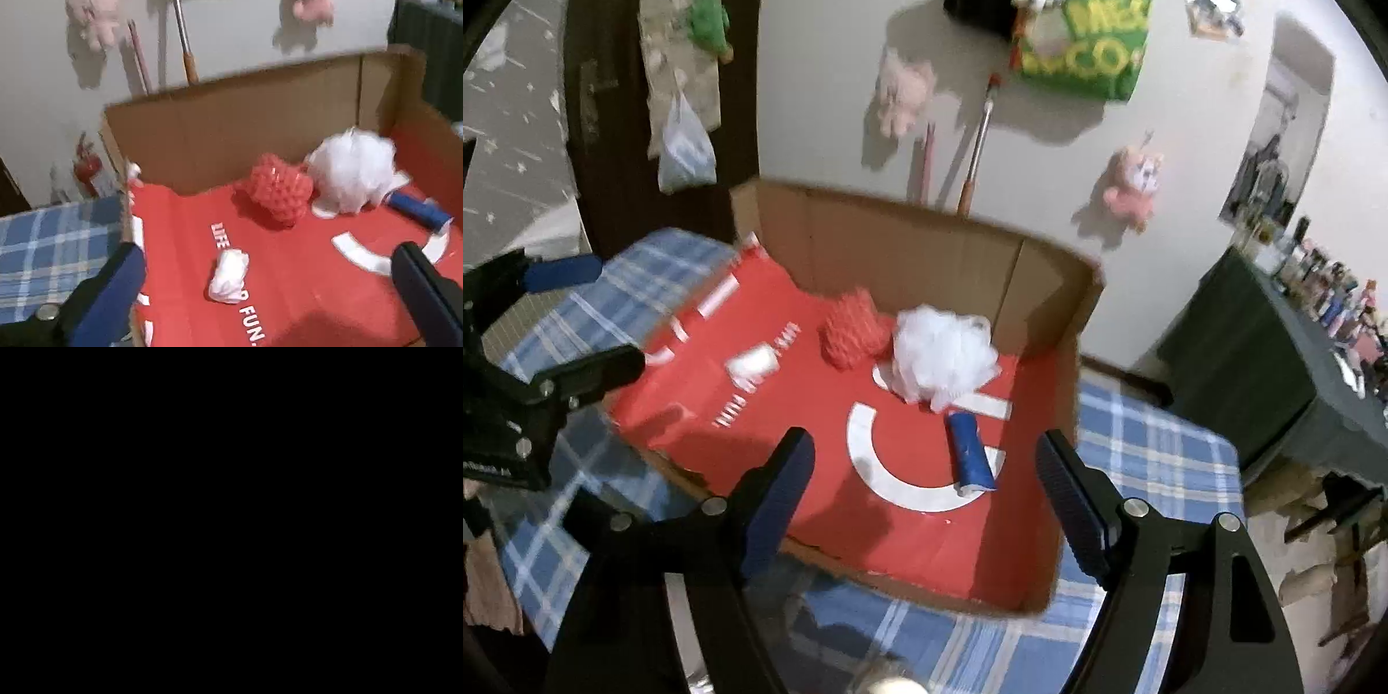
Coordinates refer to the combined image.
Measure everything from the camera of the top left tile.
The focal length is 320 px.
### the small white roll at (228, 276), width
2.9cm

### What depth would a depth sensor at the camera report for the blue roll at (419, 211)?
32.0cm

